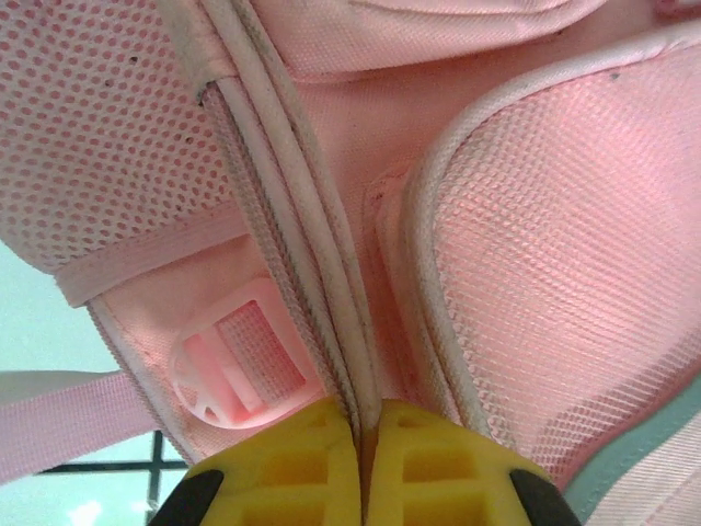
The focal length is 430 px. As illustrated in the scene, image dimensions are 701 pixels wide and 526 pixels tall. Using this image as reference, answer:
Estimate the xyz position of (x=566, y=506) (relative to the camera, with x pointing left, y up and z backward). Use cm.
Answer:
(-2.9, -3.2, -5.6)

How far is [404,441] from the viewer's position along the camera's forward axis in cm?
7.2

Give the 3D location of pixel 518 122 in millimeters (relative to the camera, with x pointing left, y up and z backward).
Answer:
(-35, 30, -89)

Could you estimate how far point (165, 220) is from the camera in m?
0.090

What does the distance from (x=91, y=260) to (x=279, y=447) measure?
0.055 m

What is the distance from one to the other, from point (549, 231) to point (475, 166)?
0.077ft

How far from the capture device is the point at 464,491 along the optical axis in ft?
0.194

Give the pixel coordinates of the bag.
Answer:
(547, 252)

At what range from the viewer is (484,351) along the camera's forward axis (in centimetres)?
8.8

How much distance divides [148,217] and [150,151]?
13mm

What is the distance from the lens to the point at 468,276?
0.087m

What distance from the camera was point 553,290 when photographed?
0.095 metres

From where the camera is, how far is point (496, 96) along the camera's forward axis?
85mm

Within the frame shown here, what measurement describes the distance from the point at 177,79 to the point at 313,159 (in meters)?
0.035

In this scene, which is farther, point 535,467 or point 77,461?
point 77,461

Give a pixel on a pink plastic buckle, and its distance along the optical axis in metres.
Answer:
(234,367), 0.093 metres

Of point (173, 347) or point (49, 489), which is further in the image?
point (49, 489)

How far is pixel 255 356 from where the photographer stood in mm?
93

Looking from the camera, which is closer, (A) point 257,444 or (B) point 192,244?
(A) point 257,444
